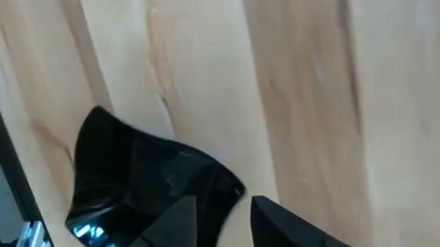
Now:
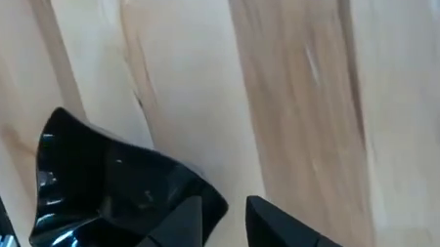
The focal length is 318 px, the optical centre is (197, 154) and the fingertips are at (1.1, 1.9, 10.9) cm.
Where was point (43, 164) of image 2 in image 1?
[78, 155]
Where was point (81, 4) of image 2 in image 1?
[111, 13]
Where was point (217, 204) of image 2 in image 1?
[234, 187]
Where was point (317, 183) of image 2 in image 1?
[320, 169]
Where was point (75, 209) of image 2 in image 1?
[105, 195]
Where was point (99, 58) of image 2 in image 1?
[127, 61]
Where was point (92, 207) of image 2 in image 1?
[119, 194]
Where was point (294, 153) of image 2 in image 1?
[301, 143]
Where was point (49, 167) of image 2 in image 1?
[84, 158]
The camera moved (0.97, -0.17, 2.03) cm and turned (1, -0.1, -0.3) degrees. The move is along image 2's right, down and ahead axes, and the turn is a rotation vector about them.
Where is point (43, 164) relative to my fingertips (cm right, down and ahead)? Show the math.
Match in image 1: (78, 155)
Lens distortion: small
Without the rotation = (78, 155) rotated by (-1, 0.1, 0.3) degrees = (79, 160)
Disparity in x = 79 − 43 = 36 px
Pixels from centre = 79 − 197 = -118 px
Depth = (focal length × move right − pixels from centre × move ahead) / disparity = (318 × 0.97 − (-118) × 2.03) / 36 = (308.46 − (-239.54)) / 36 = 548 / 36 = 15.2 cm
Right of the camera = (x − centre x) × depth / focal length = (43 − 197) × 15.2 / 318 = -7.4 cm
Down from the camera = (y − centre y) × depth / focal length = (164 − 154) × 15.2 / 318 = 0.5 cm
From the fingertips = (right, down, depth) − fingertips = (-7.4, 0.5, 15.2) − (1.1, 1.9, 10.9) = (-8.5, -1.4, 4.3) cm
Is that point where the fingertips would close? no
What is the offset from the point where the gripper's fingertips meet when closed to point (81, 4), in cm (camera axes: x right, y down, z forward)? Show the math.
Match in image 1: (111, 13)
Lens distortion: small
Without the rotation = (111, 13) rotated by (-1, 0.1, 0.3) degrees = (113, 19)
Disparity in x = 113 − 81 = 32 px
Pixels from centre = 113 − 197 = -84 px
Depth = (focal length × move right − pixels from centre × move ahead) / disparity = (318 × 0.97 − (-84) × 2.03) / 32 = (308.46 − (-170.52)) / 32 = 478.98 / 32 = 15.0 cm
Right of the camera = (x − centre x) × depth / focal length = (81 − 197) × 15.0 / 318 = -5.5 cm
Down from the camera = (y − centre y) × depth / focal length = (4 − 154) × 15.0 / 318 = -7.1 cm
From the fingertips = (right, down, depth) − fingertips = (-5.5, -7.1, 15.0) − (1.1, 1.9, 10.9) = (-6.6, -9.0, 4.1) cm
Is that point where the fingertips would close? no
